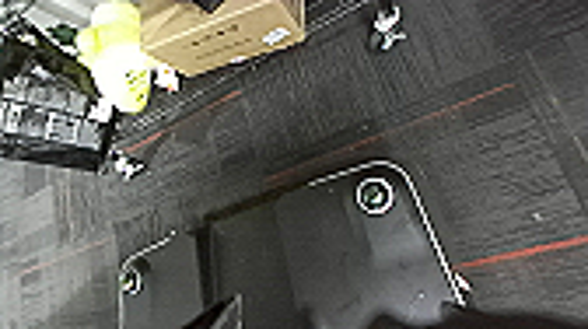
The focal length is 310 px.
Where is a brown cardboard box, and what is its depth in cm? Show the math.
Position in the image: (194, 40)
Edge pixels: (141, 38), (302, 38)
Apparent span = 302 − 141 = 161 px
Actual span ≈ 32.8 cm
Depth = focal length × actual span / apparent span = 310 × 32.8 / 161 = 63.2 cm
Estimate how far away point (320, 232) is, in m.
0.485
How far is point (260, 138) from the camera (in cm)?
88.5
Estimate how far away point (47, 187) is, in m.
1.296
